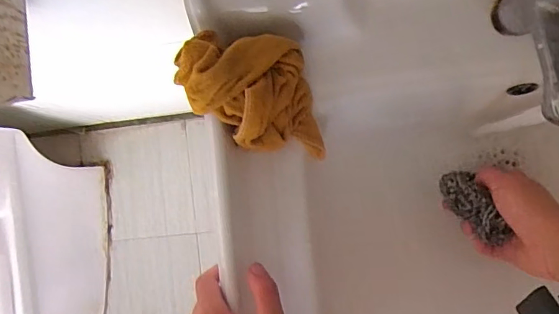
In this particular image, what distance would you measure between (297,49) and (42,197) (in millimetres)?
801

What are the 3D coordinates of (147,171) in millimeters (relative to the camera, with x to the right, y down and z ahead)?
(-353, 39, 1244)

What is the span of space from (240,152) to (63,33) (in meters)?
0.832

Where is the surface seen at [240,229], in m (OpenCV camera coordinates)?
(-0.036, 0.068, 0.435)

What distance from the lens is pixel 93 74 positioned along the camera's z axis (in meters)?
1.124

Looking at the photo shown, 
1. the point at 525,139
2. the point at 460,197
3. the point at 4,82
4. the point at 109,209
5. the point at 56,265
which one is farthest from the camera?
the point at 109,209

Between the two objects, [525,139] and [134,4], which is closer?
[525,139]

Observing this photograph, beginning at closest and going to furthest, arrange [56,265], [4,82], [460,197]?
[4,82] < [460,197] < [56,265]

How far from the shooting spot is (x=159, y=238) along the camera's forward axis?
122.7 centimetres

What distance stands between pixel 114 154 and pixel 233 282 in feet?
3.026

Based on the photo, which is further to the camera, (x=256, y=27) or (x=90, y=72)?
(x=90, y=72)

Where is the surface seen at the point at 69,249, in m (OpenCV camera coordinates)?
(-0.509, 0.223, 1.121)

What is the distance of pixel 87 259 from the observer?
3.856ft

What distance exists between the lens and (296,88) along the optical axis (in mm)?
442

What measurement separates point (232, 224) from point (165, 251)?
0.863 m

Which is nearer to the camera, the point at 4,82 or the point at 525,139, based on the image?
the point at 4,82

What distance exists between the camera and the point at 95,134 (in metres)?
1.242

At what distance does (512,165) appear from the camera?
1.775 feet

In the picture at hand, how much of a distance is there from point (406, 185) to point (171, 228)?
2.664 feet

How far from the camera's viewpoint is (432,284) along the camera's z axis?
0.608m

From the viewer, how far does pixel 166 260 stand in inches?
48.72

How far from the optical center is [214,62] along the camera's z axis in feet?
1.305

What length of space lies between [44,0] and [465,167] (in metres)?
0.955
